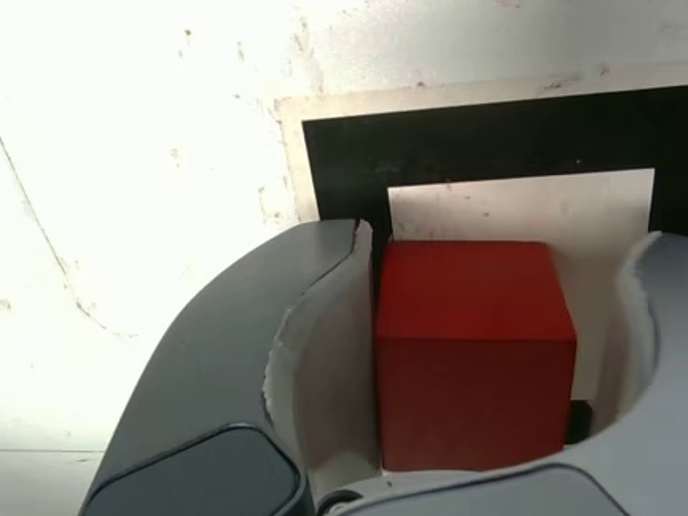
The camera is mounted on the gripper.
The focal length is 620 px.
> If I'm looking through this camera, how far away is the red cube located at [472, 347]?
4.7 inches
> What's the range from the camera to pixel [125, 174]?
6.3 inches
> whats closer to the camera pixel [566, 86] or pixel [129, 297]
Pixel [566, 86]
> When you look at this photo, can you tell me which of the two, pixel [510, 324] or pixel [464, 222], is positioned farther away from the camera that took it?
Pixel [464, 222]
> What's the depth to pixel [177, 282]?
6.9 inches
